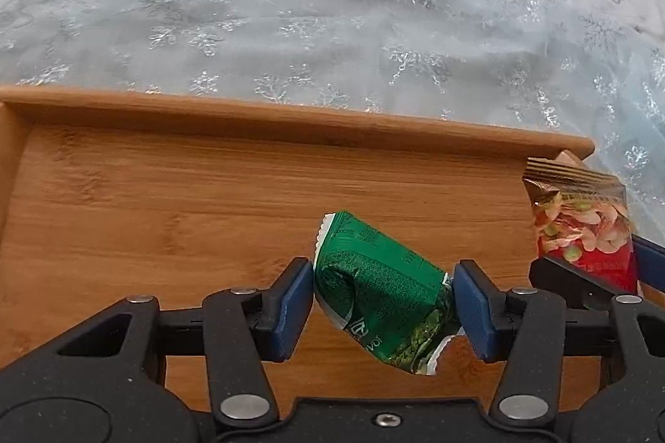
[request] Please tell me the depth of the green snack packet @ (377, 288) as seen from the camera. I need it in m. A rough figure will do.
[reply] That's 0.14 meters.
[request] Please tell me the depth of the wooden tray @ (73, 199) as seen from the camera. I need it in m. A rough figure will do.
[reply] That's 0.18 meters.
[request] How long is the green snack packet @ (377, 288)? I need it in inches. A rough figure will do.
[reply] 2 inches or so.
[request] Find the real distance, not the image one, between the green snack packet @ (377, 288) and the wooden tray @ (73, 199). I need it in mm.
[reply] Straight line: 148 millimeters.
